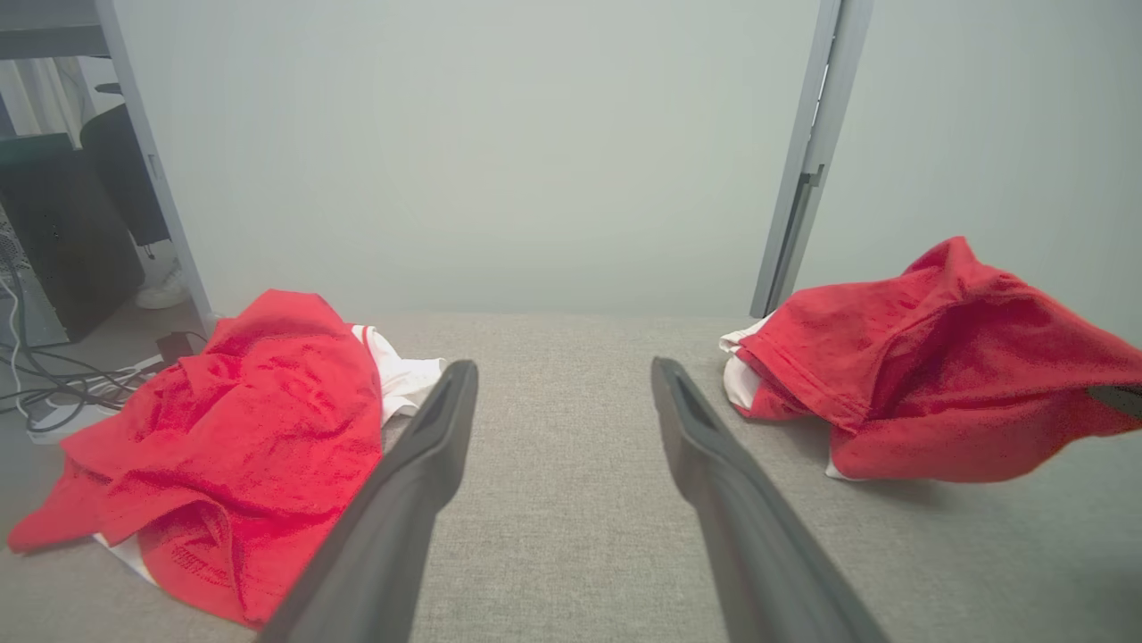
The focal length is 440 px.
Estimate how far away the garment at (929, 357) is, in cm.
23.2
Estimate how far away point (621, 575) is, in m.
0.207
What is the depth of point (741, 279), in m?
0.749
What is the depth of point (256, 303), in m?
0.295
